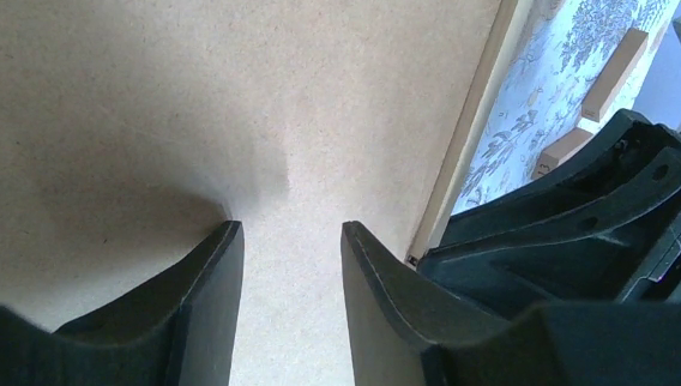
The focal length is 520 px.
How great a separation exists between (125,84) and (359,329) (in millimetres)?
70

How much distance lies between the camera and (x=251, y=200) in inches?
5.86

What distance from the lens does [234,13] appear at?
11.1 centimetres

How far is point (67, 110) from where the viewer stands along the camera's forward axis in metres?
0.093

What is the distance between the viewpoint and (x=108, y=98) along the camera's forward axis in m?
0.098

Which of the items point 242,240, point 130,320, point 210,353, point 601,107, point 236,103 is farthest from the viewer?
point 601,107

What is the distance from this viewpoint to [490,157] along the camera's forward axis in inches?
12.39

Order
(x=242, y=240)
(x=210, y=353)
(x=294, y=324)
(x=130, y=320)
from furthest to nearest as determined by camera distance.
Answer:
(x=294, y=324) → (x=242, y=240) → (x=210, y=353) → (x=130, y=320)

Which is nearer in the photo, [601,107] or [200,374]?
[200,374]

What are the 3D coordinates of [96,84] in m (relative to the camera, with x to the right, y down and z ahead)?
(-0.047, -0.021, 0.094)

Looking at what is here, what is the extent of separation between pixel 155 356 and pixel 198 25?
72mm

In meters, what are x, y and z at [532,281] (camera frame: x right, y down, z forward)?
(0.086, 0.040, 0.243)

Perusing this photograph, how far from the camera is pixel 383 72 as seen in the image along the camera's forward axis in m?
0.168

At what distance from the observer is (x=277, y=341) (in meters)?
0.202

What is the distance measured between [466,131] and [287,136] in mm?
115

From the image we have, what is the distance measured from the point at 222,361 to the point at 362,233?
1.77 inches

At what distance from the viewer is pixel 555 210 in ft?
0.848

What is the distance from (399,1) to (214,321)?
0.110m

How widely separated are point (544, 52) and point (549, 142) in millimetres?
118

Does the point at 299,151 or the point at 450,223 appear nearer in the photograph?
the point at 299,151

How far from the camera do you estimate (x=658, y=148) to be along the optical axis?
23.8cm

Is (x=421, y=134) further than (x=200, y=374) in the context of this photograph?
Yes

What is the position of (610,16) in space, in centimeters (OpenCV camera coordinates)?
(18.9, -12.4, 36.8)
